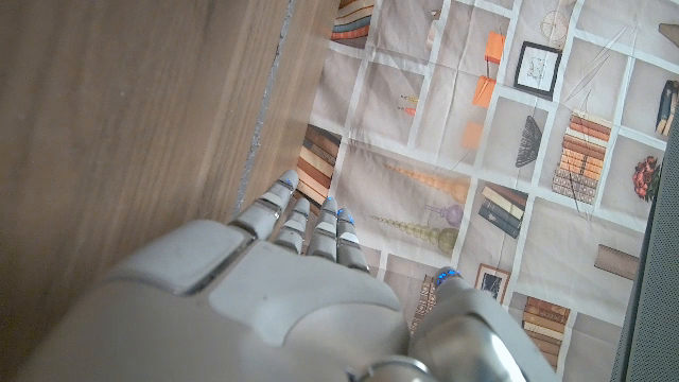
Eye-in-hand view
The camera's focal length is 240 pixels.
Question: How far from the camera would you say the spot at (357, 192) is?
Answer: Around 54.2 centimeters.

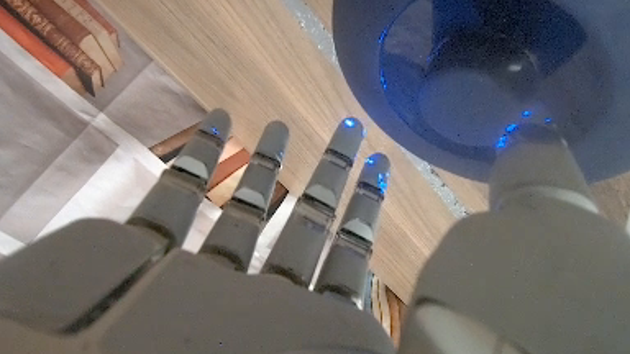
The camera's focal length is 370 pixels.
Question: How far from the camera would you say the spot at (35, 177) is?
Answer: Around 37.9 centimeters.

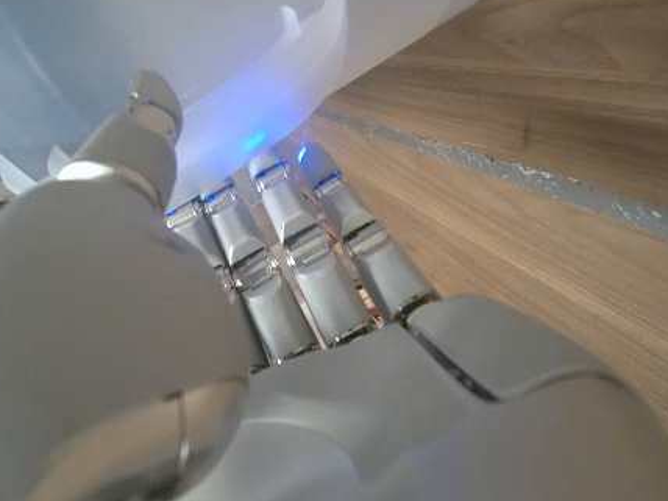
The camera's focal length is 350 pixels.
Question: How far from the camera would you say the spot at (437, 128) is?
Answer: Around 35.0 centimeters.

